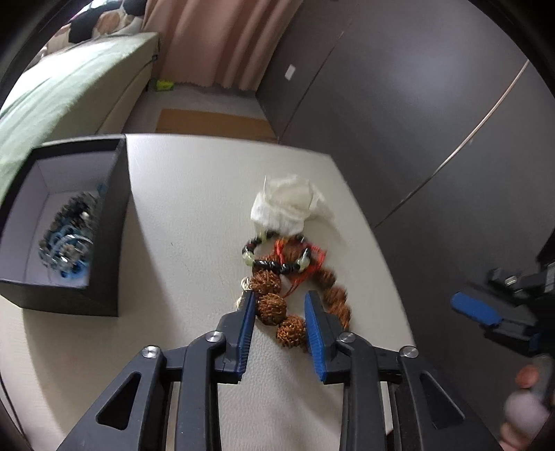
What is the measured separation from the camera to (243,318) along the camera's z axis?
94 millimetres

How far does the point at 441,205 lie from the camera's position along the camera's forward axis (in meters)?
0.422

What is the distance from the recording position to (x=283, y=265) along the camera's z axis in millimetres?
155

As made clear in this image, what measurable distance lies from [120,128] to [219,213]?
0.808 m

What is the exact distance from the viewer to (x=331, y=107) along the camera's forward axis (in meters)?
0.733

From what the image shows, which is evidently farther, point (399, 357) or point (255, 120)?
point (255, 120)

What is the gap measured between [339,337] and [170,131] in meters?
1.101

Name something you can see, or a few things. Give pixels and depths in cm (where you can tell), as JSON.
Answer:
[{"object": "black box", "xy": [114, 222], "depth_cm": 11.4}, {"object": "brown bracelet", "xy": [273, 305]}, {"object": "white worktop", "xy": [180, 215], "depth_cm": 16.8}]

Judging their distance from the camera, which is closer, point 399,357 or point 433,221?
point 399,357

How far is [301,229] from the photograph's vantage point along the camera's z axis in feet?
0.637

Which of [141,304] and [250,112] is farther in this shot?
[250,112]

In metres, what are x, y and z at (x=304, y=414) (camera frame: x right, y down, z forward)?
(0.018, 0.127, 0.118)

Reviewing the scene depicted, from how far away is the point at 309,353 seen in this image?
5.82 inches

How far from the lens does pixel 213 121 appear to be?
3.317 feet

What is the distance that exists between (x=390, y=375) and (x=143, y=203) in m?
0.206

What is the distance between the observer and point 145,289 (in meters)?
0.127

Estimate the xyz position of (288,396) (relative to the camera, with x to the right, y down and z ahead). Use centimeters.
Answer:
(0.7, 11.1, 12.4)

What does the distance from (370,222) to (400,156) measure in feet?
0.756
